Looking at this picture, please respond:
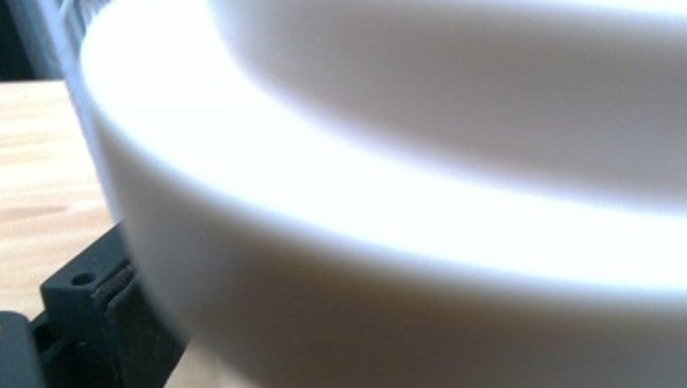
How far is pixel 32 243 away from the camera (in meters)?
0.256

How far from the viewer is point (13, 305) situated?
0.727ft

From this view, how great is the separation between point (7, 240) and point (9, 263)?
0.020 meters

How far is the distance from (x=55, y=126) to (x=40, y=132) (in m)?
0.011

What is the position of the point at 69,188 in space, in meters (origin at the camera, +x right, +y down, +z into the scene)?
(-0.172, -0.003, 0.296)

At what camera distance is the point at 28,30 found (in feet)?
3.926

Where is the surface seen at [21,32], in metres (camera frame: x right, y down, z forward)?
(-0.805, -0.406, 1.188)

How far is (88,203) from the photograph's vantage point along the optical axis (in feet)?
0.934

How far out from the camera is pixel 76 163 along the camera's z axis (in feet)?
1.045

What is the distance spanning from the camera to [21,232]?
263mm

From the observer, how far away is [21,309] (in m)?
0.220

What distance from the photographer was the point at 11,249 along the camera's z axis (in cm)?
25.2

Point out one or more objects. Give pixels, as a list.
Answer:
- lid [472,188]
